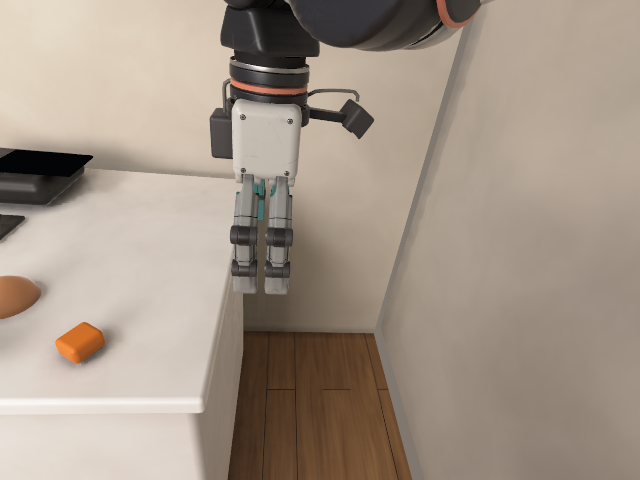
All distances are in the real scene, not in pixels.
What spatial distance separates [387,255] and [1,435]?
54.97 inches

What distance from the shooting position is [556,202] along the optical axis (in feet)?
2.638

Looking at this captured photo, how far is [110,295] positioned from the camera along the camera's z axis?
0.747 metres

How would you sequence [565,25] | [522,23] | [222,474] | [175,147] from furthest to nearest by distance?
1. [175,147]
2. [222,474]
3. [522,23]
4. [565,25]

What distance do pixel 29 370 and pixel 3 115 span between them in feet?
3.501

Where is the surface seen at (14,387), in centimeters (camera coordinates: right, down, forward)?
(-48.4, 23.4, 56.2)

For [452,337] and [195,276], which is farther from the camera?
[452,337]

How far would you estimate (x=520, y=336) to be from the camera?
89.6 cm

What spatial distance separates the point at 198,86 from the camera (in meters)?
1.201

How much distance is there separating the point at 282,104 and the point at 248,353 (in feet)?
5.478

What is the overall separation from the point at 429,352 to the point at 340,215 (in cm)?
66.1

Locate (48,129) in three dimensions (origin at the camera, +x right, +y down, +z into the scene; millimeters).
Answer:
(-950, -387, 1240)

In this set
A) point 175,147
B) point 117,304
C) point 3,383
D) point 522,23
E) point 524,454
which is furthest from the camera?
point 175,147

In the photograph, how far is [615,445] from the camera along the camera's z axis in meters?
0.640

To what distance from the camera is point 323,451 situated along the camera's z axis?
1419 mm

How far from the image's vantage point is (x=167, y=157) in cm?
132.8

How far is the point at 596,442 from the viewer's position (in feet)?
2.221

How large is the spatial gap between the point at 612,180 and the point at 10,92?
169.1cm

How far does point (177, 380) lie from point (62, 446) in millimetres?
277

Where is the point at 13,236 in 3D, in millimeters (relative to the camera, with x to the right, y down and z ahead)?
(-753, -9, 870)

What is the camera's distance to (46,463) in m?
0.683

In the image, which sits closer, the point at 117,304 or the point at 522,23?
the point at 117,304
